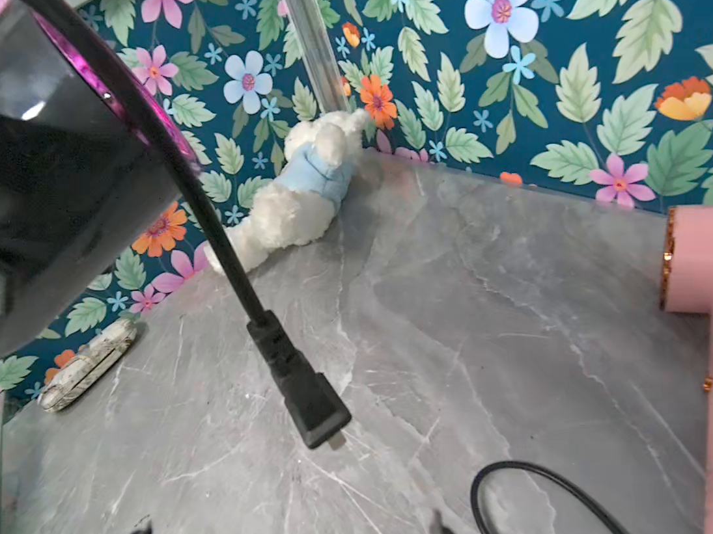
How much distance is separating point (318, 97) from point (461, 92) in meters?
0.294

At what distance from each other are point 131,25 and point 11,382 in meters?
0.565

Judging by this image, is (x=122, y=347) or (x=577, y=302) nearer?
(x=577, y=302)

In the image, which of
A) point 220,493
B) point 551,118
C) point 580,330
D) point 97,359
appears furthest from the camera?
point 97,359

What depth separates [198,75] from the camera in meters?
0.680

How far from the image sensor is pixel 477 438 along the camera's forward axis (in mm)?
363

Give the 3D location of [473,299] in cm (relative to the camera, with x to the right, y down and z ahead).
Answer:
(11.5, 3.3, 47.9)

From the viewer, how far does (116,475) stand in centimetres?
43.4

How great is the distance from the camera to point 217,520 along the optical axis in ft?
1.198

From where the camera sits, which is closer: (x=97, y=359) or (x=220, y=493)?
(x=220, y=493)

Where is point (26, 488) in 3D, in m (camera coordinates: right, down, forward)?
(-0.406, 0.255, 0.459)

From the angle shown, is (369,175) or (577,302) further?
(369,175)

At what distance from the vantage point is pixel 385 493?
0.348m

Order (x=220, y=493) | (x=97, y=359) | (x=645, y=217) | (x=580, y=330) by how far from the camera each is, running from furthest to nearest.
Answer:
(x=97, y=359)
(x=645, y=217)
(x=580, y=330)
(x=220, y=493)

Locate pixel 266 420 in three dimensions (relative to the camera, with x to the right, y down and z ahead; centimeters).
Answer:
(-9.3, 14.8, 43.4)

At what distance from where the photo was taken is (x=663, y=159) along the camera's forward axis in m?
0.462

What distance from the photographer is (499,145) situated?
0.597 meters

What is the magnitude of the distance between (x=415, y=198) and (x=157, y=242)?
43.0cm

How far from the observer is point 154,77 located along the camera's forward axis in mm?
641

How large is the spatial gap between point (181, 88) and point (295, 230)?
13.01 inches

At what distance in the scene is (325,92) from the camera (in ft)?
2.575

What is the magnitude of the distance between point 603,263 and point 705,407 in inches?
6.02

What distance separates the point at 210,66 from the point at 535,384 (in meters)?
0.617
